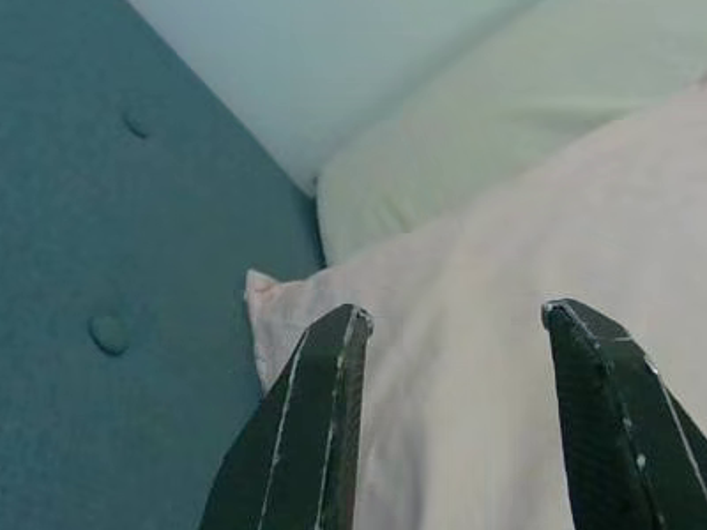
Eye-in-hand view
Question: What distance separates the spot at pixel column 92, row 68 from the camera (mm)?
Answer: roughly 544 mm

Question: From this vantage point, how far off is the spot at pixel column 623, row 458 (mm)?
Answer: roughly 78 mm

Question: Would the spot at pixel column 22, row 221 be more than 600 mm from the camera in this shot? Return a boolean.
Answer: false

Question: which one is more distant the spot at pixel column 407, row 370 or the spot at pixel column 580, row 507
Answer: the spot at pixel column 407, row 370

